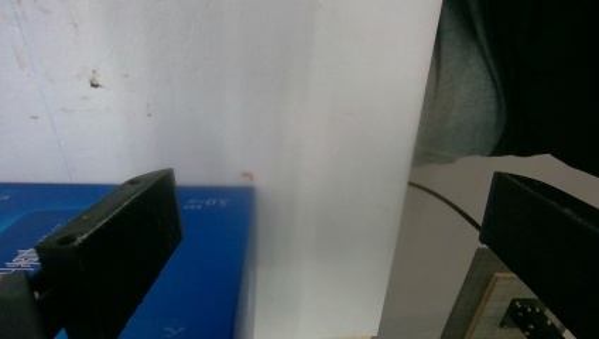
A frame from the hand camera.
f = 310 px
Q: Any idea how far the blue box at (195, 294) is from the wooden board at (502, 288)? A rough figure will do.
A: Just about 1.38 metres.
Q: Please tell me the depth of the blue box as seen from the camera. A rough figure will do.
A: Depth: 0.16 metres.
